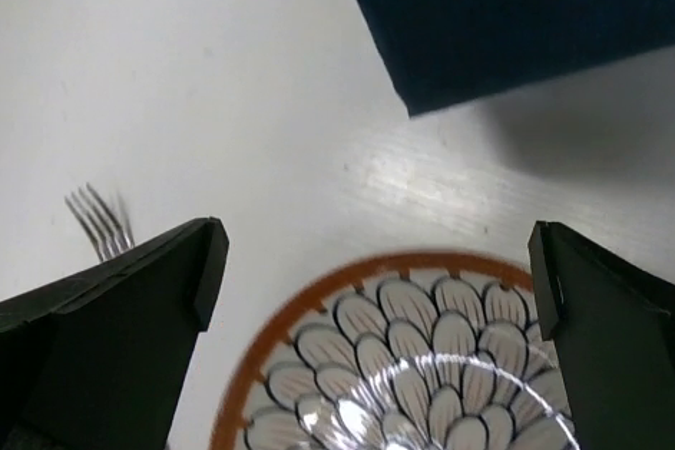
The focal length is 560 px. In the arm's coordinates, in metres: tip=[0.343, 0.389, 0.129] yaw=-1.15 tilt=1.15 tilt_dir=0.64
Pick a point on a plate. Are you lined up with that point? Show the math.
Plate: pixel (401, 389)
Spot straight below the gripper: (468, 254)
Gap right in the picture ≈ -0.043 m
Gap up in the picture ≈ -0.056 m
Picture right, in the arm's axes = (cos(yaw), sin(yaw)) = (cos(-1.15), sin(-1.15)) = (0.408, -0.913)
Picture up, in the arm's axes = (-sin(yaw), cos(yaw)) = (0.913, 0.408)
Move = gap right × picture right + gap up × picture up = -0.043 × (0.408, -0.913) + (-0.056) × (0.913, 0.408) = (-0.069, 0.016) m
New position = tip + move = (0.343, 0.389) + (-0.069, 0.016) = (0.274, 0.405) m
Length of the move = √((-0.069)² + 0.016²) = 0.071 m
Lined up (within 0.02 m)? 0.071 ≥ 0.02, so no
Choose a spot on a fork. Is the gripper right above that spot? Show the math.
Fork: pixel (108, 231)
Spot straight below the gripper: (468, 254)
Gap right in the picture ≈ -0.236 m
Gap up in the picture ≈ 0.020 m
Picture right, in the arm's axes = (cos(yaw), sin(yaw)) = (cos(-1.15), sin(-1.15)) = (0.408, -0.913)
Picture up, in the arm's axes = (-sin(yaw), cos(yaw)) = (0.913, 0.408)
Move = gap right × picture right + gap up × picture up = -0.236 × (0.408, -0.913) + 0.020 × (0.913, 0.408) = (-0.078, 0.224) m
New position = tip + move = (0.343, 0.389) + (-0.078, 0.224) = (0.265, 0.613) m
Length of the move = √((-0.078)² + 0.224²) = 0.237 m
Lined up (within 0.02 m)? 0.237 ≥ 0.02, so no
